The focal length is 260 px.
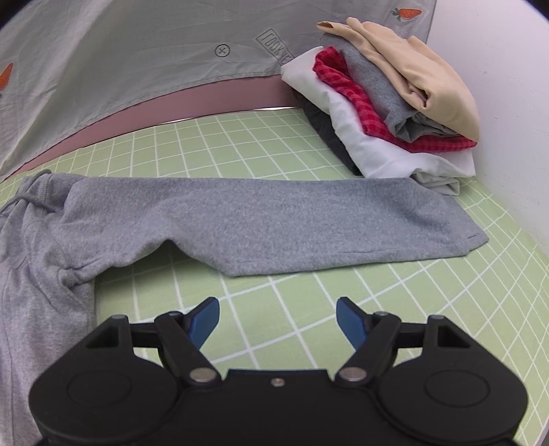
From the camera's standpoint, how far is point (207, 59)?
377mm

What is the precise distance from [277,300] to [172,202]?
0.15 meters

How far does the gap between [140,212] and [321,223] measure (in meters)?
0.19

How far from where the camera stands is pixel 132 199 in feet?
0.76

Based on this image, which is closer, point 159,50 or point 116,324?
point 116,324

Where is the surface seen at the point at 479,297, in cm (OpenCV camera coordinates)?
(22.5, 6.7, 22.0)

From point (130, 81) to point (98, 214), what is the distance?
29.8cm

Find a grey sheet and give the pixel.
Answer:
(130, 51)

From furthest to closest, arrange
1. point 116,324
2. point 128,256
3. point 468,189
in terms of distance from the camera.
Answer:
point 468,189, point 128,256, point 116,324

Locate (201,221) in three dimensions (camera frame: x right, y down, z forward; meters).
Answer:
(-0.078, -0.016, 0.246)

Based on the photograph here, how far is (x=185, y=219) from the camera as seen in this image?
0.24m

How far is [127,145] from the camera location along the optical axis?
1.137ft

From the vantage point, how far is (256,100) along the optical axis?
46.1 cm

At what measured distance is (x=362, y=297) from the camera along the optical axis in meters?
0.21

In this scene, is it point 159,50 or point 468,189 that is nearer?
point 159,50

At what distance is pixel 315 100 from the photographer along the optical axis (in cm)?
36.5

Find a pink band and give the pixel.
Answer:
[192, 103]

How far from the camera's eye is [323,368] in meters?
0.17

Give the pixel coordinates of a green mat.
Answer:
(288, 144)

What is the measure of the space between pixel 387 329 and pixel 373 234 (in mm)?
197
